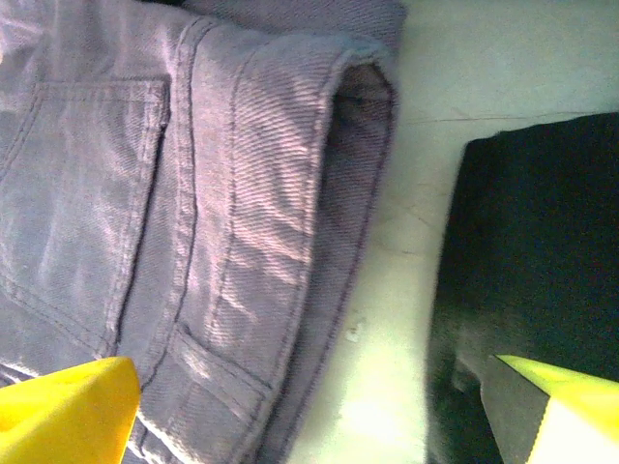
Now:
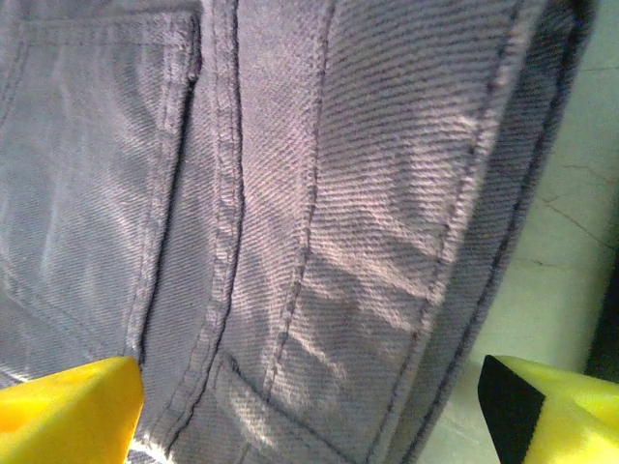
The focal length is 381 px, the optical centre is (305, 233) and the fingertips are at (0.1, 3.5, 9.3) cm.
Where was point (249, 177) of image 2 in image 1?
[199, 191]
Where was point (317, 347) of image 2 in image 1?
[239, 302]
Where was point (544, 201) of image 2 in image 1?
[406, 208]
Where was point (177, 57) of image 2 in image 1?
[153, 110]
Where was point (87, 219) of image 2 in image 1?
[80, 231]
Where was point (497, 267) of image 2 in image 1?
[360, 247]
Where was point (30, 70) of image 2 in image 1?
[41, 117]
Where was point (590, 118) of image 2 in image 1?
[430, 152]
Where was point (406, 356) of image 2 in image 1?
[293, 302]
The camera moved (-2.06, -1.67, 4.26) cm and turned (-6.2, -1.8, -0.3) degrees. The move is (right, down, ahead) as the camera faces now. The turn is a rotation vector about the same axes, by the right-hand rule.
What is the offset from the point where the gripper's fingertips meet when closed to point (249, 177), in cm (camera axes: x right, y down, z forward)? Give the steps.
Same point in image 1: (199, 191)
Lens distortion: small
Corrected for the turn = (199, 191) rotated by (6.2, 1.8, 0.3) degrees = (210, 149)
Disparity in x = 210 - 249 = -39 px
Pixels from centre = 210 - 305 = -95 px
Depth = (focal length * move right - pixels from centre * move ahead) / disparity = (381 * (-2.06) - (-95) * 4.26) / (-39) = (-784.86 - (-404.7)) / (-39) = -380.16 / (-39) = 9.7 cm
Right of the camera = (x - centre x) * depth / focal length = (249 - 305) * 9.7 / 381 = -1.4 cm
Down from the camera = (y - centre y) * depth / focal length = (177 - 233) * 9.7 / 381 = -1.4 cm
Offset = (right, down, depth) - fingertips = (-1.4, -1.4, 9.7) - (0.1, 3.5, 9.3) = (-1.5, -4.9, 0.4) cm
Between the fingers? no
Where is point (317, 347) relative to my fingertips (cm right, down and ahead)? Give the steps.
Same point in image 1: (239, 302)
Lens distortion: small
Corrected for the turn = (239, 302) rotated by (6.2, 1.8, 0.3) degrees = (252, 260)
Disparity in y = 260 - 347 = -87 px
Pixels from centre = 260 - 233 = 27 px
Depth = (focal length * move down - pixels from centre * move ahead) / disparity = (381 * (-1.67) - 27 * 4.26) / (-87) = (-636.27 - 115.02) / (-87) = -751.29 / (-87) = 8.6 cm
Right of the camera = (x - centre x) * depth / focal length = (317 - 305) * 8.6 / 381 = 0.3 cm
Down from the camera = (y - centre y) * depth / focal length = (347 - 233) * 8.6 / 381 = 2.6 cm
Offset = (right, down, depth) - fingertips = (0.3, 2.6, 8.6) - (0.1, 3.5, 9.3) = (0.2, -0.9, -0.7) cm
Between the fingers? maybe
